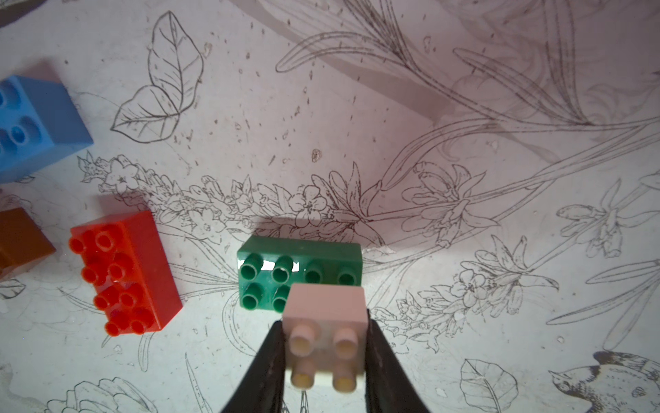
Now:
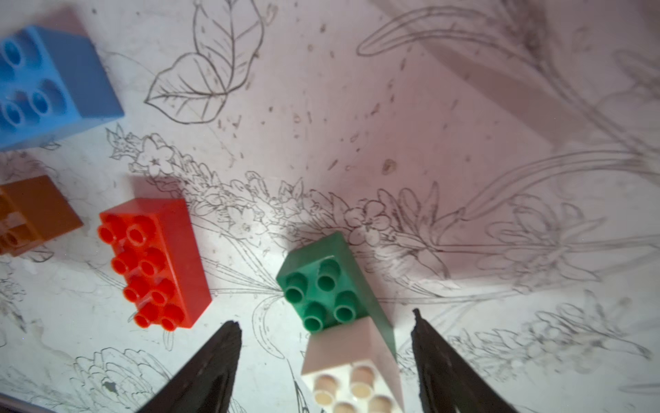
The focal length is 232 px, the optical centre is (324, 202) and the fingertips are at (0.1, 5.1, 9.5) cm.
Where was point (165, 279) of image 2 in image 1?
[134, 284]
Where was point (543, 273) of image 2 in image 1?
[455, 226]
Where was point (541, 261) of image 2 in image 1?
[451, 216]
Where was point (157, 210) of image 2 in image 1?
[124, 218]
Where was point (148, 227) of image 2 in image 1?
[115, 233]
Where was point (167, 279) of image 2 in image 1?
[136, 283]
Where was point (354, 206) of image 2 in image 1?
[295, 192]
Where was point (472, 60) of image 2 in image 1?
[359, 66]
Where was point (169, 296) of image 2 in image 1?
[138, 299]
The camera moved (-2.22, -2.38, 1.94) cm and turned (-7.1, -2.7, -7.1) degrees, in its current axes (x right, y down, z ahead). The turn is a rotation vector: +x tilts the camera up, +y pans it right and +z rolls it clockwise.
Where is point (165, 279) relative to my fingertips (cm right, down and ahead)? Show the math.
In image 1: (134, 284)
Lens distortion: small
With the camera's turn undone = (134, 284) rotated by (7.1, 2.7, 7.1) degrees = (150, 229)
Shift in y = 229 - 279 = -50 px
Pixels from centre = 229 - 202 = 27 px
Depth = (focal length * move down - pixels from centre * move ahead) / shift = (232 * (-2.38) - 27 * 1.94) / (-50) = (-552.16 - 52.38) / (-50) = -604.54 / (-50) = 12.1 cm
Right of the camera: about -8.3 cm
Down from the camera: about 3.8 cm
Offset = (right, down, depth) - fingertips = (-8.3, 3.8, 12.1) - (0.1, 5.1, 9.5) = (-8.4, -1.3, 2.6) cm
Between the fingers? no
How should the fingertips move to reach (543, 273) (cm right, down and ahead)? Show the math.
In image 1: (455, 226)
Lens distortion: small
With the camera's turn undone = (455, 226) rotated by (7.1, 2.7, 7.1) degrees = (466, 214)
Shift in x = 466 - 543 = -77 px
Pixels from centre = 466 - 324 = 142 px
Depth = (focal length * move right - pixels from centre * move ahead) / shift = (232 * (-2.22) - 142 * 1.94) / (-77) = (-515.04 - 275.48) / (-77) = -790.52 / (-77) = 10.3 cm
Right of the camera: about 9.8 cm
Down from the camera: about 3.0 cm
Offset = (right, down, depth) - fingertips = (9.8, 3.0, 10.3) - (0.1, 5.1, 9.5) = (9.7, -2.1, 0.8) cm
Between the fingers? no
